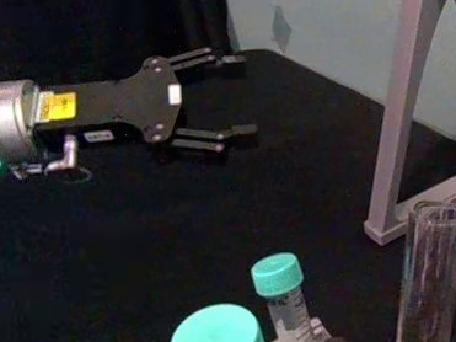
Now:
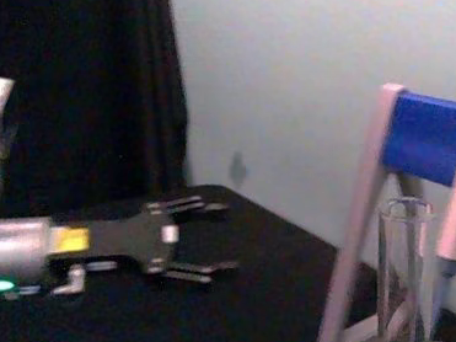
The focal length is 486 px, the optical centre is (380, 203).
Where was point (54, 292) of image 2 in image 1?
[47, 168]
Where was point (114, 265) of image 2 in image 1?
[112, 134]
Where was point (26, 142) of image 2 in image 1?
[55, 10]
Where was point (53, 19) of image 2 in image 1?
out of view
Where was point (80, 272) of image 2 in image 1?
[72, 144]
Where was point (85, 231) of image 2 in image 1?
[75, 96]
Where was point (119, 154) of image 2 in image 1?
[156, 20]
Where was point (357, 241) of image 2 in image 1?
[407, 92]
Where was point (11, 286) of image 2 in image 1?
out of view
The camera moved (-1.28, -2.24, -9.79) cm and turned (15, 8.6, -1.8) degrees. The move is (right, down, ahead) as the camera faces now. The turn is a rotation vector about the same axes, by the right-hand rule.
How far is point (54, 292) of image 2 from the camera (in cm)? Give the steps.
In image 1: (47, 168)
Lens distortion: small
Corrected for the turn = (47, 168) rotated by (-15, -8.6, 1.8) degrees = (-80, 287)
Parallax in x = -80 - 54 = -134 px
Pixels from centre = -80 - 380 = -460 px
Depth = (focal length * move right - pixels from centre * move ahead) / parallax = (486 * (-1.28) - (-460) * (-9.79)) / (-134) = (-622.08 - 4503.4) / (-134) = -5125.48 / (-134) = 38.2 cm
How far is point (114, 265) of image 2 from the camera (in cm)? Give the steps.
In image 1: (112, 134)
Lens distortion: small
Corrected for the turn = (112, 134) rotated by (-15, -8.6, 1.8) degrees = (10, 251)
Parallax in x = 10 - 114 = -104 px
Pixels from centre = 10 - 380 = -370 px
Depth = (focal length * move right - pixels from centre * move ahead) / parallax = (486 * (-1.28) - (-370) * (-9.79)) / (-104) = (-622.08 - 3622.3) / (-104) = -4244.38 / (-104) = 40.8 cm
